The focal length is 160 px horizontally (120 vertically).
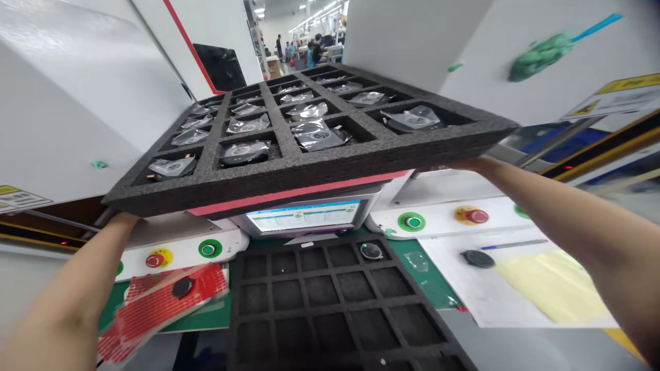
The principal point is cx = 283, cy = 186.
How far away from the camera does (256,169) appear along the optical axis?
0.120 m

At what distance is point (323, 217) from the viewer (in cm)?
35.1

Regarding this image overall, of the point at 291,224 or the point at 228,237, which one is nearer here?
the point at 291,224

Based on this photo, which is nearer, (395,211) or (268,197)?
(268,197)

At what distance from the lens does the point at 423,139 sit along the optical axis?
116 millimetres

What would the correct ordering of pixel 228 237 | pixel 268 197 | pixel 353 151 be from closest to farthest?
pixel 353 151, pixel 268 197, pixel 228 237

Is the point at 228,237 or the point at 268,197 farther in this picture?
the point at 228,237

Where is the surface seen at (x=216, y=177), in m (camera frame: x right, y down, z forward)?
(-0.050, -0.009, 0.123)

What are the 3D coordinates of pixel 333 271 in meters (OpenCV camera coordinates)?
(0.104, 0.238, 0.347)

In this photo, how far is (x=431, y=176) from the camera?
420 millimetres

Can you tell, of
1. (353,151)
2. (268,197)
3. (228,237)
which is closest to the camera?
(353,151)

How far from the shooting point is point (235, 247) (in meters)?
0.408

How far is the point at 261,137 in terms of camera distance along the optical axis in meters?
0.167

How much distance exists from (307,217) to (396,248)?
0.251 metres

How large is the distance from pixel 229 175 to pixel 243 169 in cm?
1.2

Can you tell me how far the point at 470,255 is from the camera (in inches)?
14.15

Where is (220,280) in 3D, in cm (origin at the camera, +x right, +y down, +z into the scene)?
(-14.4, 28.4, 37.5)

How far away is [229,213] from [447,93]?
0.314 meters

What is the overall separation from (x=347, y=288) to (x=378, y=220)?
0.201 meters

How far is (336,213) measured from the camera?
34.3 cm

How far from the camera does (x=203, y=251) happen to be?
39.9 cm

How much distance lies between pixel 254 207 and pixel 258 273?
25.0 centimetres

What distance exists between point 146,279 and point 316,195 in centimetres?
49.5
